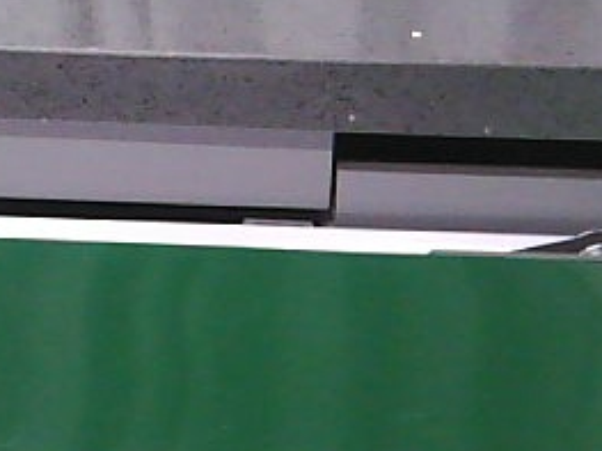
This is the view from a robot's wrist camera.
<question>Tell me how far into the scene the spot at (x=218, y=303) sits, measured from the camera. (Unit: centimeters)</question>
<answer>38.5 centimeters.</answer>
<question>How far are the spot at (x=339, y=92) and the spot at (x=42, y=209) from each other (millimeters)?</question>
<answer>178 millimeters.</answer>
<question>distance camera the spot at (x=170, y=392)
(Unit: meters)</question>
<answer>0.335 meters.</answer>
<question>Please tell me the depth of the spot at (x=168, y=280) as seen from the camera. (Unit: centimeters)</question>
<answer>39.9 centimeters.</answer>
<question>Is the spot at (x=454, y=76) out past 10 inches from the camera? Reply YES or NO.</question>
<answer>YES.</answer>
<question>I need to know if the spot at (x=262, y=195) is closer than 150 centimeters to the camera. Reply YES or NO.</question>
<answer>YES.</answer>
